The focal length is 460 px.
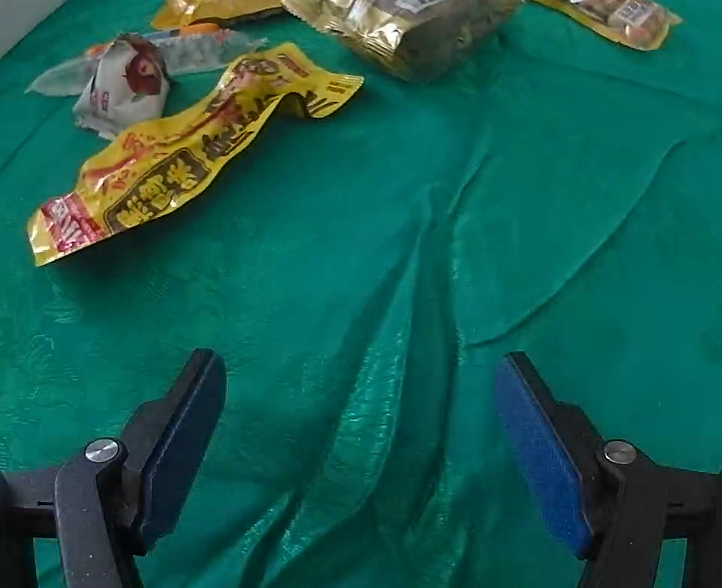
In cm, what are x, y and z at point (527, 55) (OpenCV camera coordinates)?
(9.3, -12.9, 22.0)

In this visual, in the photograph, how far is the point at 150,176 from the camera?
0.159 meters

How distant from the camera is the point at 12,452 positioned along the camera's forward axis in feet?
0.387

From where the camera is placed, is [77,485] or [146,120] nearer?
[77,485]

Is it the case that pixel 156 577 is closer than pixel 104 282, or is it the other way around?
pixel 156 577

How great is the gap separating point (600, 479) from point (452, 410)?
2.35 inches

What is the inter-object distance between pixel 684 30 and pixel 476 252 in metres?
0.298

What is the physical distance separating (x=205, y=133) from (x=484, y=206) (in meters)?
0.113

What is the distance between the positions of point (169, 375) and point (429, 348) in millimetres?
80

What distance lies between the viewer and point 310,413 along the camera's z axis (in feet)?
0.426

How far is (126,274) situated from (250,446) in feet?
0.259

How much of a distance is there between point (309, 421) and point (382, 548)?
1.64 inches

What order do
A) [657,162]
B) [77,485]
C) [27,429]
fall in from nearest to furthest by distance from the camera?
[77,485] < [27,429] < [657,162]

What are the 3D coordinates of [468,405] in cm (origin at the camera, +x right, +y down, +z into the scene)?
(3.1, 3.2, 13.0)

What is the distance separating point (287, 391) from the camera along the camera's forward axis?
0.133m

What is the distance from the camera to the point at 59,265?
15.6 cm

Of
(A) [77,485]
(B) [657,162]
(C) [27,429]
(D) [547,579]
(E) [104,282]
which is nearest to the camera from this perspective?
(A) [77,485]

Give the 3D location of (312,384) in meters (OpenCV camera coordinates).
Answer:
(-0.014, 0.027, 0.134)

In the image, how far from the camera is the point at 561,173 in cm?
17.4

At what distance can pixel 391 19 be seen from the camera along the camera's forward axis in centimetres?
16.4

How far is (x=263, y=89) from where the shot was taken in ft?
0.607

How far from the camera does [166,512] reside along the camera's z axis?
0.075m

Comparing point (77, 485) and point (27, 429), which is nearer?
point (77, 485)
